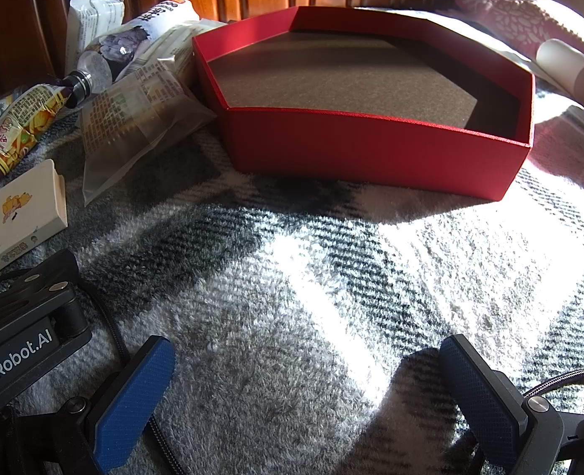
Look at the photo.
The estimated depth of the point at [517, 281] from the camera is 115 millimetres.
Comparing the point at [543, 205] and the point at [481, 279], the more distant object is the point at [543, 205].
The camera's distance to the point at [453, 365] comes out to 86 millimetres.
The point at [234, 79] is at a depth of 226 millimetres.
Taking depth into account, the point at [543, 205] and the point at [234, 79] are 275 millimetres apart.
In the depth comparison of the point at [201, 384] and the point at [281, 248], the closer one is the point at [201, 384].
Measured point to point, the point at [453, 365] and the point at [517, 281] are 71 millimetres apart.
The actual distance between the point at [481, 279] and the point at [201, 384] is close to 138 millimetres.
